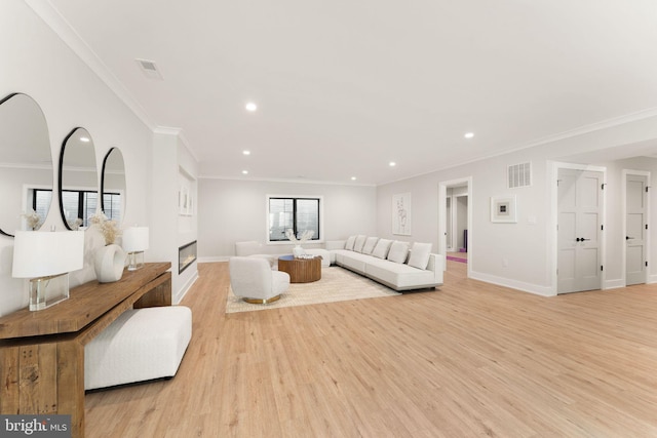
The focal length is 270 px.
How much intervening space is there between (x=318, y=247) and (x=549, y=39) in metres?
7.73

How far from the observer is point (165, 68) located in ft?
7.98

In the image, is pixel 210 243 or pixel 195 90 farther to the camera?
pixel 210 243

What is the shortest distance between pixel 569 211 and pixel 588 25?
394cm

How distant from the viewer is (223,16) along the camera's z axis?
1.81 meters

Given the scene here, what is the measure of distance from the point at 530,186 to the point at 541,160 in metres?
0.46

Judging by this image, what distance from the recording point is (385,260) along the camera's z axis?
5918 mm

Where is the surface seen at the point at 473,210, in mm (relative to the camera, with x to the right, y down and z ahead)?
(3171, -179, 5902)

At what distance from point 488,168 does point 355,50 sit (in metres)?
4.58

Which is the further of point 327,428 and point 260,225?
point 260,225

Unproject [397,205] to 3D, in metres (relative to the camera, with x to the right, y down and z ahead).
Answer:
(2.18, -0.42, 8.52)

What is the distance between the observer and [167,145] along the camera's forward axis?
402cm

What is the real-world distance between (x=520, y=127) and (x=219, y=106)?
4.20 meters

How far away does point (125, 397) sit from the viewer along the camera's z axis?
6.36 feet

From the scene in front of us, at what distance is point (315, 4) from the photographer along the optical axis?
5.57 ft

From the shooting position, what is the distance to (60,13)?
181 centimetres

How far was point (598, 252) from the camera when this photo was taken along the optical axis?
16.5 feet

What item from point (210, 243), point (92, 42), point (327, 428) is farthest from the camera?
point (210, 243)

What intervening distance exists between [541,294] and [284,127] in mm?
5007

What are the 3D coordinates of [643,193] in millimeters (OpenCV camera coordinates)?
(6337, -517, 5445)

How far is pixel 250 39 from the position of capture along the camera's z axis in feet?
6.66

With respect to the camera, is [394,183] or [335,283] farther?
[394,183]

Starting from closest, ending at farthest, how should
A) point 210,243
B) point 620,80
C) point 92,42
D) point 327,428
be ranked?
point 327,428 < point 92,42 < point 620,80 < point 210,243
